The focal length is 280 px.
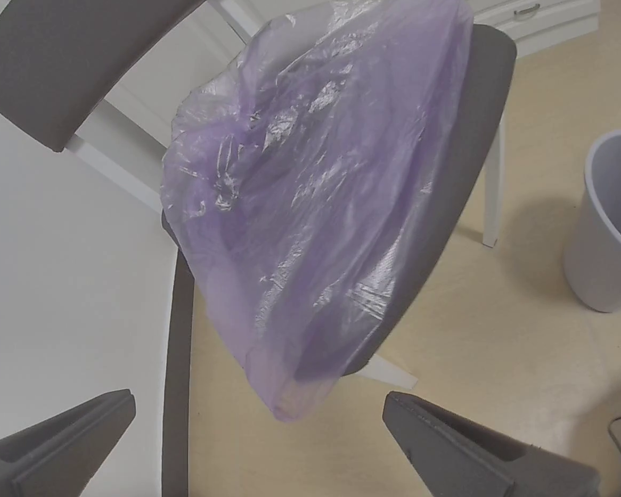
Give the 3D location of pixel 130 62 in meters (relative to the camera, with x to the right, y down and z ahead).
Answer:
(-0.233, -0.264, 0.285)

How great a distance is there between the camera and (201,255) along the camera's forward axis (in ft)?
0.687

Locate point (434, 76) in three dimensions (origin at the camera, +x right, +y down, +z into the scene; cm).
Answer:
(9.6, -12.5, 18.2)

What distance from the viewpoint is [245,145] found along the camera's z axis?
0.255m

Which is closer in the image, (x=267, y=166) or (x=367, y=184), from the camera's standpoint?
(x=367, y=184)

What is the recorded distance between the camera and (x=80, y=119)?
26.6 centimetres

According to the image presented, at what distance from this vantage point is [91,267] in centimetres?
60.3

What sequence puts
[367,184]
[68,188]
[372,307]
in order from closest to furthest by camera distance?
1. [372,307]
2. [367,184]
3. [68,188]

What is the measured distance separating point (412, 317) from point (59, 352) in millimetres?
791

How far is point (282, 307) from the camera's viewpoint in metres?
0.150

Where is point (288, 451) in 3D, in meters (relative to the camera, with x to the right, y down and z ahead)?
(-0.032, 0.452, 0.528)

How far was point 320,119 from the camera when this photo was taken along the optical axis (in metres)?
0.219

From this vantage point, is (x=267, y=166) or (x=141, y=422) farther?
(x=141, y=422)

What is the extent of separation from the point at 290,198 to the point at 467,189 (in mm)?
121

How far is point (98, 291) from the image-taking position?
596 mm

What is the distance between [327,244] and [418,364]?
0.465 meters

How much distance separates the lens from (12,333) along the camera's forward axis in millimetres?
350

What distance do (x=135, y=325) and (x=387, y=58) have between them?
0.815 metres

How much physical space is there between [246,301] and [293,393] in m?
0.063

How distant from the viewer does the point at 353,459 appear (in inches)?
18.46

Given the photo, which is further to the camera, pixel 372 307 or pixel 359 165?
pixel 359 165

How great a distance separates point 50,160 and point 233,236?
81.7 cm

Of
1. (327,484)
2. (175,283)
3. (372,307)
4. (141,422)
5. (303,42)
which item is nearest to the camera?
(372,307)
